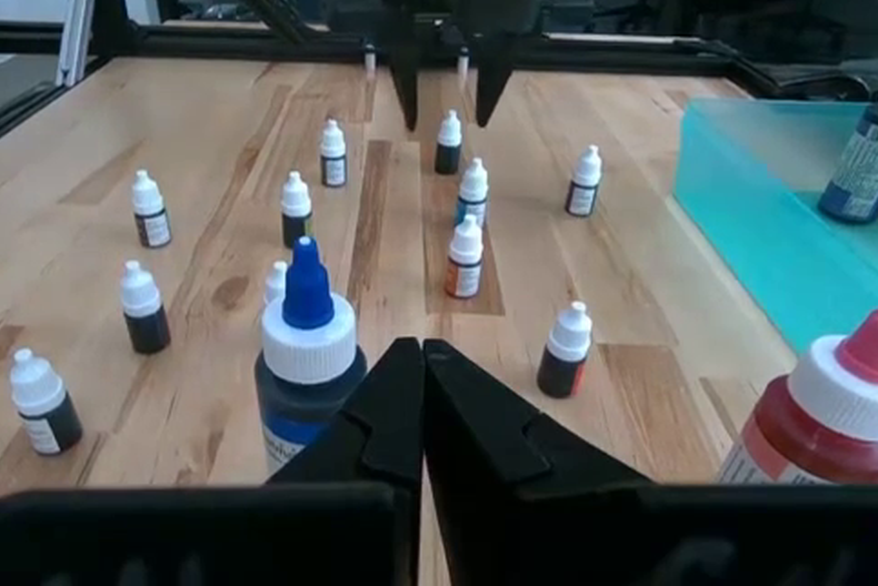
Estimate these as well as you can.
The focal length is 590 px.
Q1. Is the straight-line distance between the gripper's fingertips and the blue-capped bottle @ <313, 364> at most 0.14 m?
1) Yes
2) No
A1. 1)

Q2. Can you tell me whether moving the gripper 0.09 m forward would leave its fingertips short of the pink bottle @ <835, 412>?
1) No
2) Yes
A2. 1)

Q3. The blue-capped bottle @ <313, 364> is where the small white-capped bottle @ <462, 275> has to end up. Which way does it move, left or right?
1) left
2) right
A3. 1)

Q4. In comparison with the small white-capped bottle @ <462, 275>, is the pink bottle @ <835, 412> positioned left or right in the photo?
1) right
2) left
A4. 1)

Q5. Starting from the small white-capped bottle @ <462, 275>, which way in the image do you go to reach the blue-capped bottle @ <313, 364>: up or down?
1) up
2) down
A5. 2)

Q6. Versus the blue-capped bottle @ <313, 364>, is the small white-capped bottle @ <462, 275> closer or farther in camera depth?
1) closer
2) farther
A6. 2)

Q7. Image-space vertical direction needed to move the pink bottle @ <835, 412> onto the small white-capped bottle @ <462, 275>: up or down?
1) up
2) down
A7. 1)

